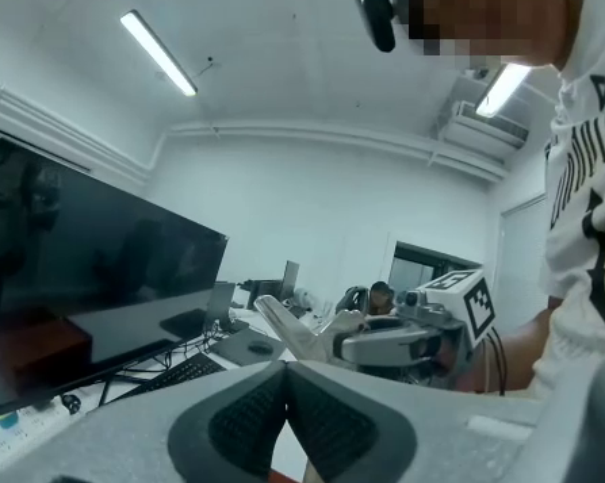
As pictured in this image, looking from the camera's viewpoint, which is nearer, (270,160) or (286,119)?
(286,119)

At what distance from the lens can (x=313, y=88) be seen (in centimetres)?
234.0

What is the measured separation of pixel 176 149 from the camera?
3.19m

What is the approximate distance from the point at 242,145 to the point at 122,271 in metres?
3.14

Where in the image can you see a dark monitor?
(81, 272)

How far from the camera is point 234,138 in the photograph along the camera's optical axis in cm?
301.3

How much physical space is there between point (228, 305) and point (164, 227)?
765 mm

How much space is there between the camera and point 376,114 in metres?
2.59

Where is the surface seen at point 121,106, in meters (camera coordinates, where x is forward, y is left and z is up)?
(2.043, 2.535, 2.048)

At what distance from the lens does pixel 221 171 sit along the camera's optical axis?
2936 millimetres

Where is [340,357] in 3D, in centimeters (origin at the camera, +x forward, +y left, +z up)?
(17.3, -3.7, -10.9)

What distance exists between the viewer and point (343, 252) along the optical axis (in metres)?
2.45

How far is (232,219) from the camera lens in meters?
2.76

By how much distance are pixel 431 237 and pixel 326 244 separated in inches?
51.04

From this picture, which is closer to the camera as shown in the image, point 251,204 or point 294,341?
point 294,341

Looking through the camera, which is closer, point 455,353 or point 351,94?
point 455,353

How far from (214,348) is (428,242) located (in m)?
2.52

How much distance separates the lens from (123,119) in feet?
7.12
